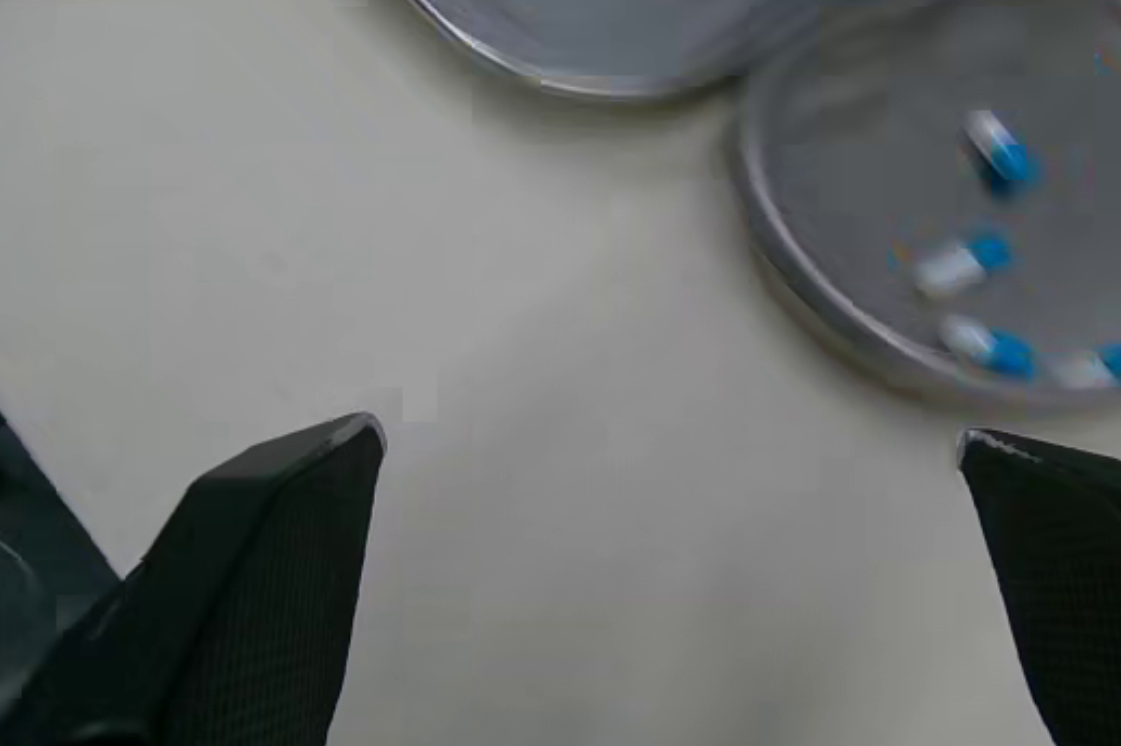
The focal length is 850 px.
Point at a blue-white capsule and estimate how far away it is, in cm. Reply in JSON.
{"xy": [992, 349], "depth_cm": 18.8}
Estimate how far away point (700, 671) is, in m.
0.16
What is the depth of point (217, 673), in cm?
6.0
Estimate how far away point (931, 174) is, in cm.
21.1
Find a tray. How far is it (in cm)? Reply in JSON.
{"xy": [858, 180], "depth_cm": 20.8}
